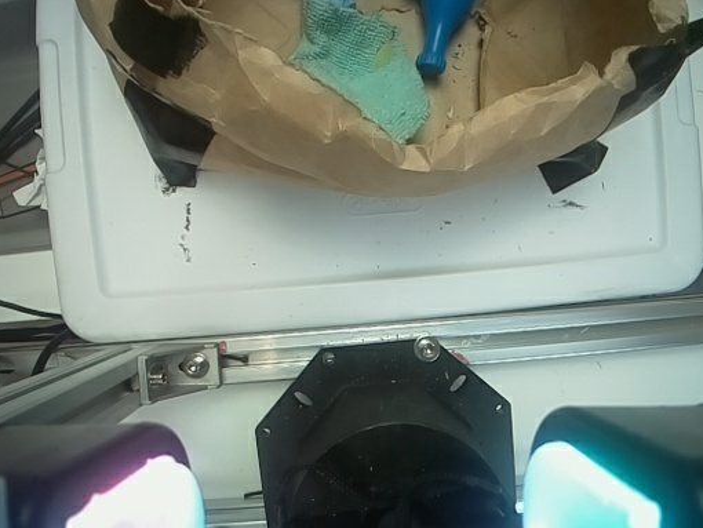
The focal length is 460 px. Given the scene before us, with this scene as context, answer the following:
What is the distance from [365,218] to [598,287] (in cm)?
15.8

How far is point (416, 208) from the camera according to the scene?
0.962ft

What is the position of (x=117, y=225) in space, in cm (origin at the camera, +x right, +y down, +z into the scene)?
(-14.9, -2.5, 28.6)

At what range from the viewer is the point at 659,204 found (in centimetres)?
30.0

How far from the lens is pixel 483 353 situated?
287 millimetres

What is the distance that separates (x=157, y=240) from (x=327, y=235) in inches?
4.23

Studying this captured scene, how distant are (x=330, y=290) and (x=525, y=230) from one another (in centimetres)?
13.2

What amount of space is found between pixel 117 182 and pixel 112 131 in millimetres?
34

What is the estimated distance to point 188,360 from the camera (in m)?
0.277

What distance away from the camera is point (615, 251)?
295mm

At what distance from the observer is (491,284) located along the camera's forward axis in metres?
0.289

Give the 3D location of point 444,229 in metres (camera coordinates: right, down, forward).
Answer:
(0.059, -0.022, 0.293)

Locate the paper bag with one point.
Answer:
[342,134]

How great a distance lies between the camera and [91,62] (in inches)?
11.66

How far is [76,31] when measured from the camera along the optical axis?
0.972 feet
